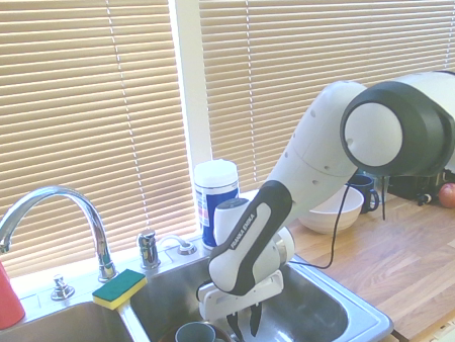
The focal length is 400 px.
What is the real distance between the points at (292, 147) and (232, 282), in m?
0.259
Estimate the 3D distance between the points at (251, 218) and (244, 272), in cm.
10.4
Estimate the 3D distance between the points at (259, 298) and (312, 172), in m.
0.426
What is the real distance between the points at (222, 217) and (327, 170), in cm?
27.9
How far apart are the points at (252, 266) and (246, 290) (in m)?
0.053
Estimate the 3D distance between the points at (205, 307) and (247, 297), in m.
0.099
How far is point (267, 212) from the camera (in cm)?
61.4
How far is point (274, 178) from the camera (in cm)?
61.3
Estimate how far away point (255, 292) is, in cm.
89.2
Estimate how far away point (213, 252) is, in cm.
71.9
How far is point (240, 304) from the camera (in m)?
0.880
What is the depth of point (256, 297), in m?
0.897
